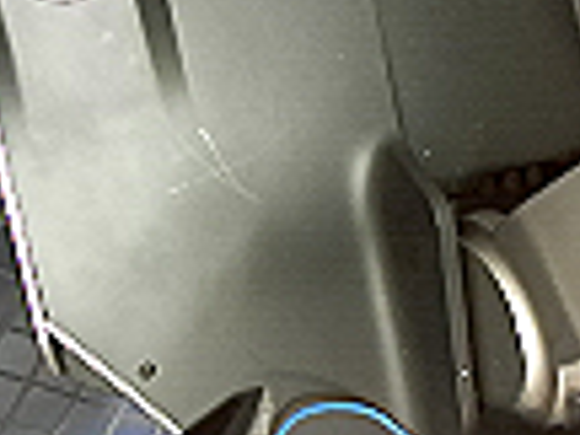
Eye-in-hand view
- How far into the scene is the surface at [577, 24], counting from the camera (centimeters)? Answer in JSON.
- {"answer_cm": 36.0}
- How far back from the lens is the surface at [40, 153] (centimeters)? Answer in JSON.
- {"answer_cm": 26.4}
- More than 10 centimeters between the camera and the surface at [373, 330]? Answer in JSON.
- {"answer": true}
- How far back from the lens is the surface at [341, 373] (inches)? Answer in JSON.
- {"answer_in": 11.6}
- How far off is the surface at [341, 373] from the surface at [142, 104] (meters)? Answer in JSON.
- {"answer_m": 0.196}
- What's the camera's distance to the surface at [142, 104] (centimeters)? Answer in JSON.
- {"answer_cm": 27.3}
